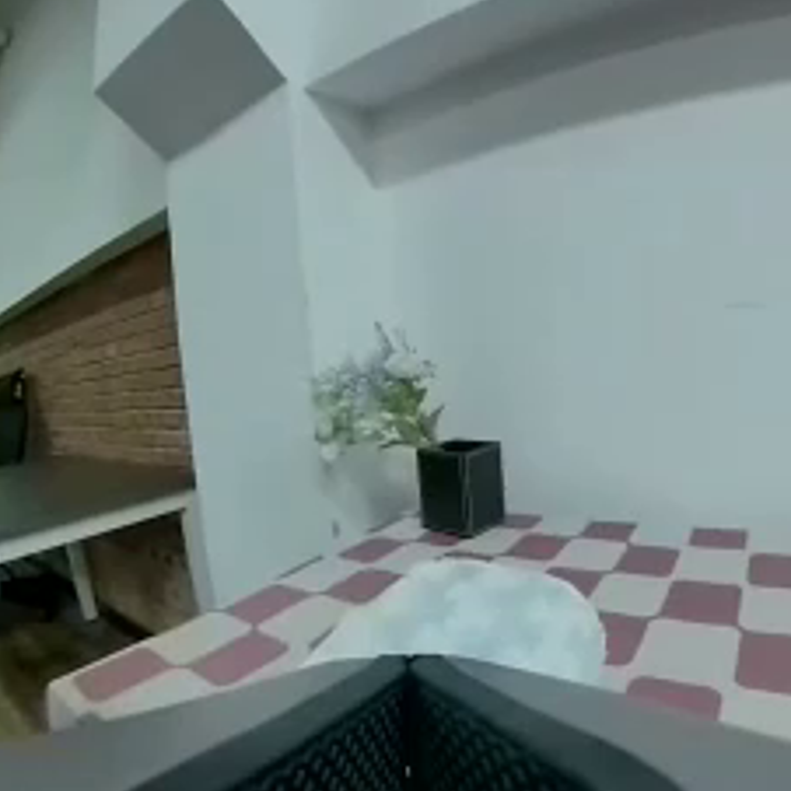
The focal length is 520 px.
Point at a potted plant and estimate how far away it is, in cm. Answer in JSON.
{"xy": [376, 397], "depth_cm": 66.4}
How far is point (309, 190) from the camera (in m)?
0.81
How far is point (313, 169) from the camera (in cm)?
81.7
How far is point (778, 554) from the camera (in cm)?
50.8
